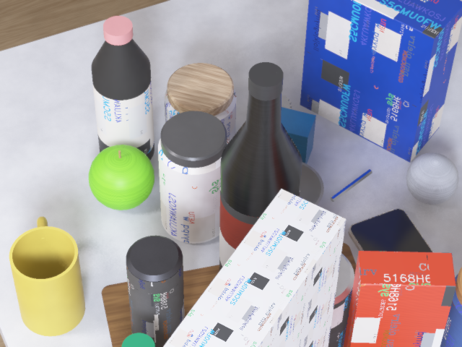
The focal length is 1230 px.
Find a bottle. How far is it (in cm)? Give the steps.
Position in the image: (123, 90)
Edge pixels: (93, 90), (150, 87)
Span in the image = √((150 - 93)² + (90 - 87)²) = 57 px
True span ≈ 6.1 cm
Distance = focal length × true span / span in the image = 1230 × 6.1 / 57 = 131.6 cm
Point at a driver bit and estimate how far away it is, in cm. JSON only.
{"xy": [351, 185], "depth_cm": 136.1}
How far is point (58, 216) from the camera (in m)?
1.33
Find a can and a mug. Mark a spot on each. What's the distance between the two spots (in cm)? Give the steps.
Can: pixel (155, 287), depth ≈ 112.8 cm
Mug: pixel (52, 296), depth ≈ 118.3 cm
Gap across the image ≈ 10.4 cm
Depth gap = 118.3 - 112.8 = 5.5 cm
Total distance = √(gap across the image² + depth gap²) = √(10.4² + 5.5²) = 11.8 cm
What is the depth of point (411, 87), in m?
1.31
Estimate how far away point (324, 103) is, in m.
1.42
